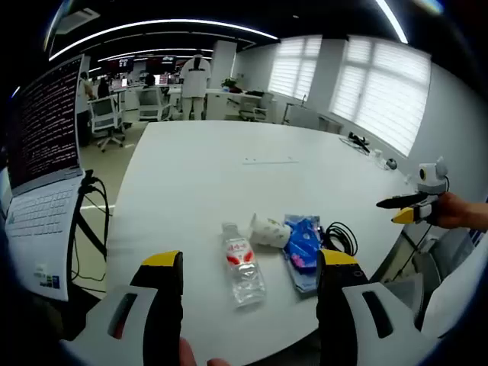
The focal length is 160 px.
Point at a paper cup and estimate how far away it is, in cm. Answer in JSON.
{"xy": [268, 232], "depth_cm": 30.6}
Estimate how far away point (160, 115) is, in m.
2.08
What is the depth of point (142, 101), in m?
1.92
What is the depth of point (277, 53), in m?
3.75
